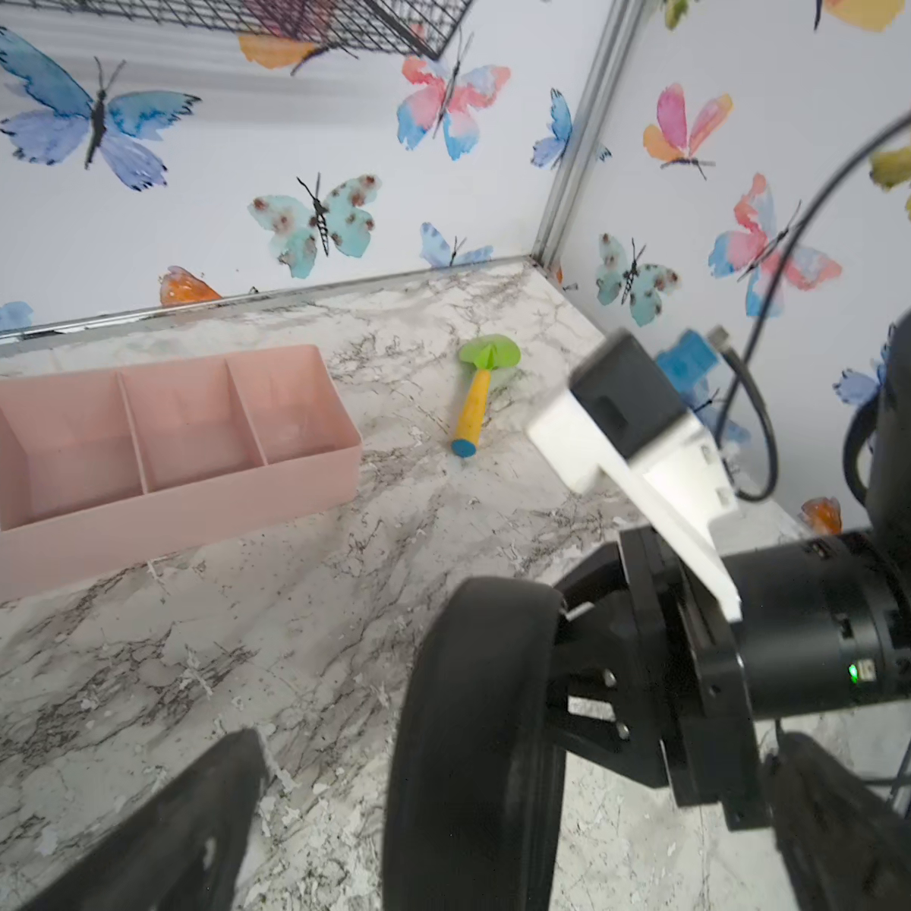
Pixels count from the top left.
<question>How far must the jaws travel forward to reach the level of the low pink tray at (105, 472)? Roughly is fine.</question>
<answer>0.28m</answer>
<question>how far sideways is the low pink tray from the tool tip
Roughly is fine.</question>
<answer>left by 0.31m</answer>
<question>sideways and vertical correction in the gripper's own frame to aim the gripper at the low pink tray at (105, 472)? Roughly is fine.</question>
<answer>left by 0.31m, down by 0.09m</answer>
